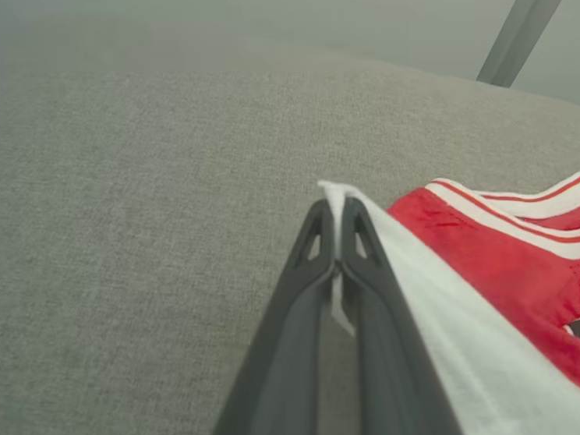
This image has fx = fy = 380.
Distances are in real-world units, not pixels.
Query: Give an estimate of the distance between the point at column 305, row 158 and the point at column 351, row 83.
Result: 12.4 centimetres
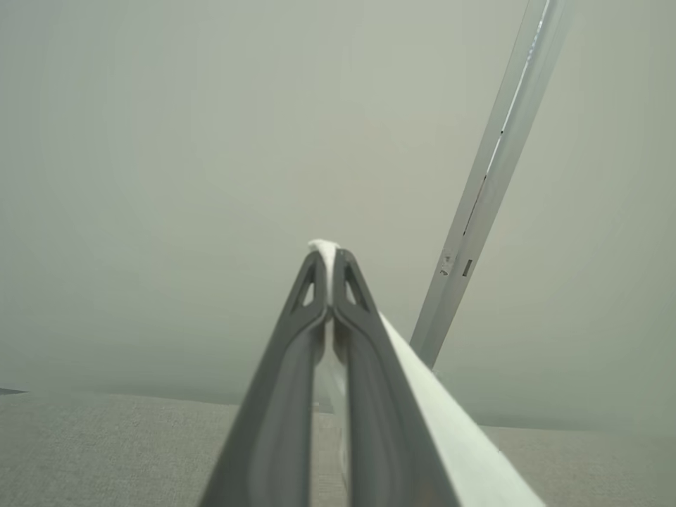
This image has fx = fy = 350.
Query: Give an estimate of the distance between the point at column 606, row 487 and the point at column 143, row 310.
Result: 73.8 centimetres
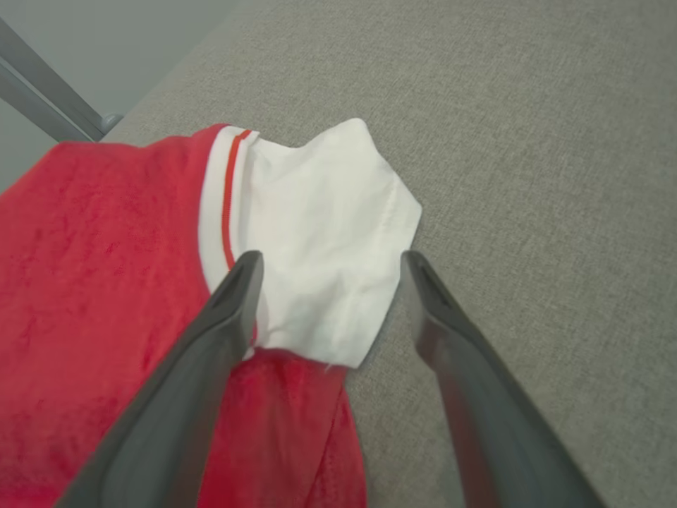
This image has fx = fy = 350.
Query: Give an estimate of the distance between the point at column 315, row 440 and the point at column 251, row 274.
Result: 7.5 centimetres
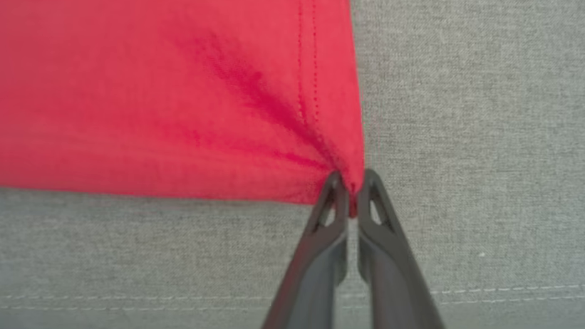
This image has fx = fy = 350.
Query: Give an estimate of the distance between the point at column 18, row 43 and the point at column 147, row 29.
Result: 5.1 centimetres
